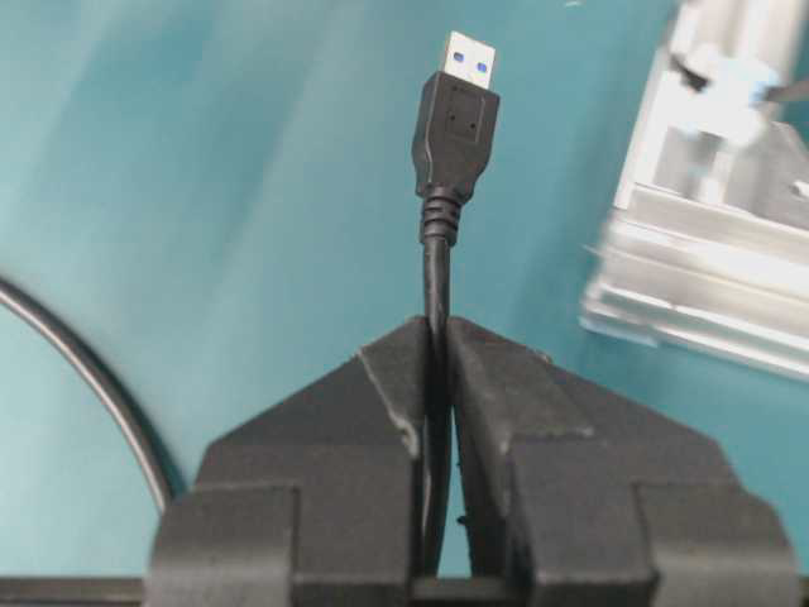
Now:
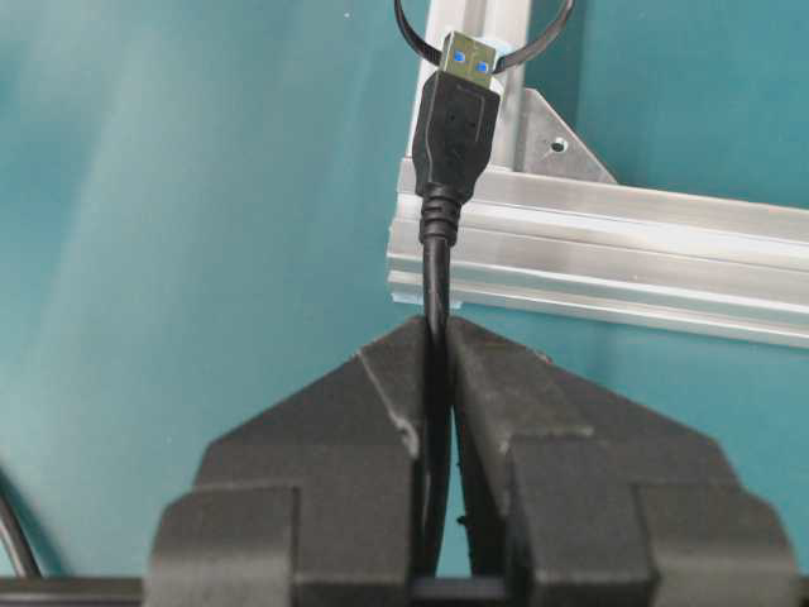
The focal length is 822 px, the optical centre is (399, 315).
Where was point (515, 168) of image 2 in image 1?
[753, 211]
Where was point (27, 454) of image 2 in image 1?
[194, 439]
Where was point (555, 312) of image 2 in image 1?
[762, 368]
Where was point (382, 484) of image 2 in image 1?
on the gripper
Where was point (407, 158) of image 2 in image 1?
[635, 186]
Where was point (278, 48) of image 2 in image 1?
[488, 34]
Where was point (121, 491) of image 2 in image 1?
hidden
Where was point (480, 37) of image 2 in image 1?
[731, 58]
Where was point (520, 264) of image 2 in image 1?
[749, 323]
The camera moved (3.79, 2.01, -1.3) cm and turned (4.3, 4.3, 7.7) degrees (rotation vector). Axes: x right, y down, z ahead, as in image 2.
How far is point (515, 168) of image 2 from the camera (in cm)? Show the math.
Same point in image 1: (753, 211)
Lens distortion: small
With the camera's turn undone = (753, 211) rotated by (-4.3, -4.3, -7.7) degrees = (667, 234)
Shift in x = 667 - 515 = 152 px
Pixels from centre = 667 - 399 = 268 px
Depth = (focal length * move right - pixels from centre * move ahead) / shift = (822 * 3.79 - 268 * (-1.3)) / 152 = (3115.38 - (-348.4)) / 152 = 3463.78 / 152 = 22.8 cm
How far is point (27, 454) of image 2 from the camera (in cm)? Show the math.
Same point in image 1: (194, 439)
Lens distortion: small
With the camera's turn undone = (194, 439) rotated by (-4.3, -4.3, -7.7) degrees = (147, 538)
Shift in x = 147 - 27 = 120 px
Pixels from centre = 147 - 399 = -252 px
Depth = (focal length * move right - pixels from centre * move ahead) / shift = (822 * 3.79 - (-252) * (-1.3)) / 120 = (3115.38 - 327.6) / 120 = 2787.78 / 120 = 23.2 cm
